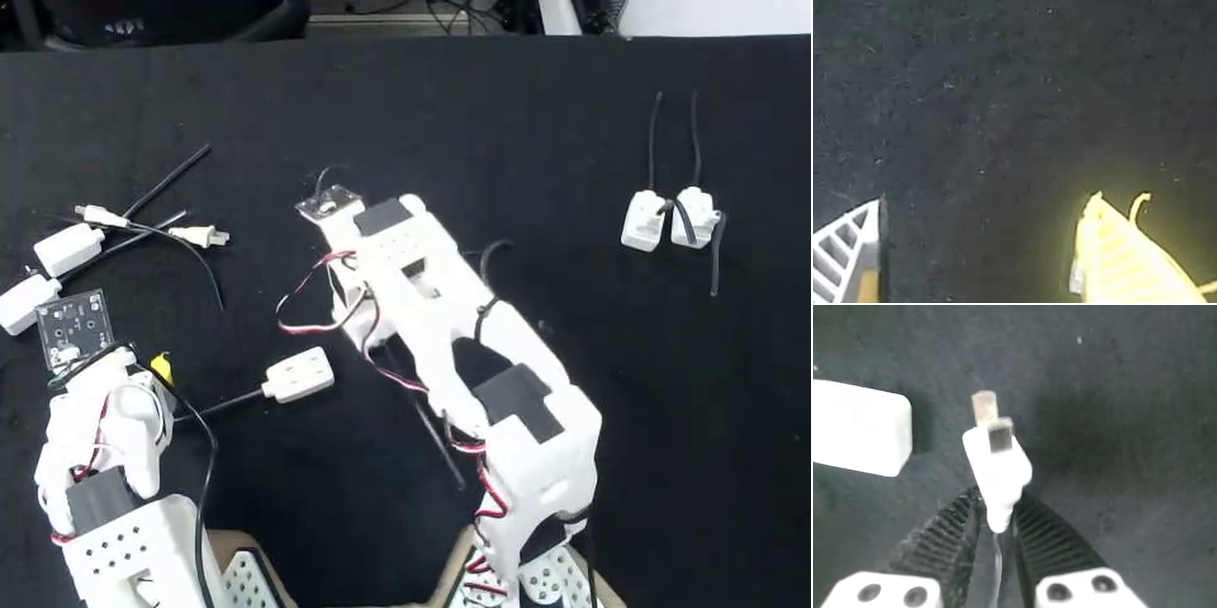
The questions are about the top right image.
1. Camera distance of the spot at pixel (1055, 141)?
roughly 17.7 cm
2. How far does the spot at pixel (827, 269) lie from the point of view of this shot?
roughly 10.5 cm
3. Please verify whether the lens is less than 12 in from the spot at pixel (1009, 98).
yes
